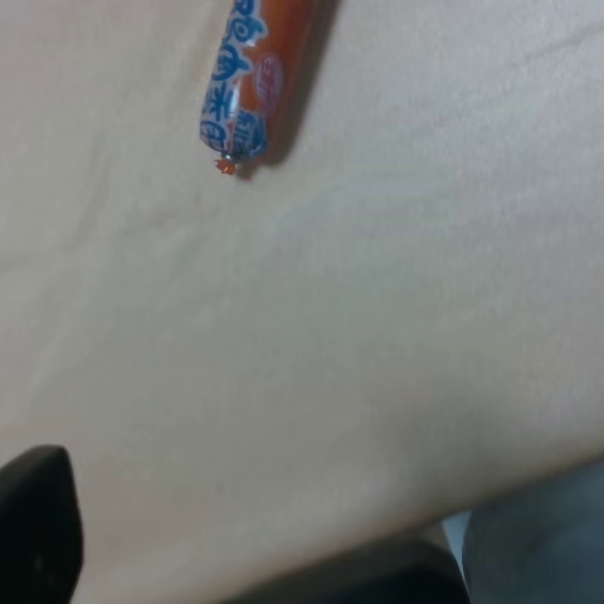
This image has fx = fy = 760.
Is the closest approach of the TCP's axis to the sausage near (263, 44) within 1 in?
No
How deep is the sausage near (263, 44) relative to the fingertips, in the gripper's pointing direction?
Approx. 17.9 cm
